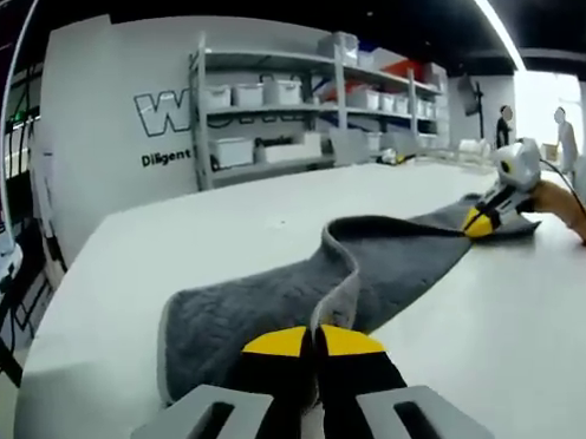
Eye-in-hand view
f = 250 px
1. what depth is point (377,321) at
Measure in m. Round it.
About 0.21 meters.
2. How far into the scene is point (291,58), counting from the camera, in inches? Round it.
About 87 inches.
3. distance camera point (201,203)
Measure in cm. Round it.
About 78 centimeters.
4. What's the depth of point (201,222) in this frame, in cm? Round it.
About 58 centimeters.
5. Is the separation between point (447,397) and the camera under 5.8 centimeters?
No.
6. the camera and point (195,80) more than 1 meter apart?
Yes.
